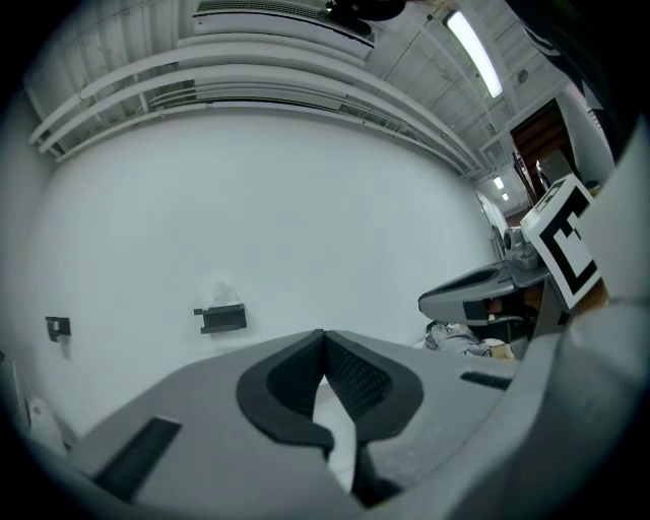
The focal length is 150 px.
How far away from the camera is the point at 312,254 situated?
2.436ft

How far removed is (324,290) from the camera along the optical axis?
707 mm

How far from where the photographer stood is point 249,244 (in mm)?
655

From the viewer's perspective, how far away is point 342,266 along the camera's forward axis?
0.778 meters

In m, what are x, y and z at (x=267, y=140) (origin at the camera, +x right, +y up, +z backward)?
(-0.384, 0.817, -0.883)

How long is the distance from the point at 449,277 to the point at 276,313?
4.467ft

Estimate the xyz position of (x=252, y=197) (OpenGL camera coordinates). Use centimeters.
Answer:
(-36.5, 31.3, -72.6)

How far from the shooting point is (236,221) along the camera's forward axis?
663 mm

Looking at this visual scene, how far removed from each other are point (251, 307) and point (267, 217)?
0.426 metres

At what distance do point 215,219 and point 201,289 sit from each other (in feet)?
1.078

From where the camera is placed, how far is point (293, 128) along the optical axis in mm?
1009

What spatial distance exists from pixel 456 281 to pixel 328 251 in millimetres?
648

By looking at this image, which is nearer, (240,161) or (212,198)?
(212,198)

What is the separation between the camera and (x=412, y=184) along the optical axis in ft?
4.355

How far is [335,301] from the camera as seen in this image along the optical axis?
0.709 metres

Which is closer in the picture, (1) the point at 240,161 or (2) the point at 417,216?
(1) the point at 240,161

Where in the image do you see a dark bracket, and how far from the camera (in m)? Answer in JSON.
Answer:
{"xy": [221, 317], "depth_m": 0.512}
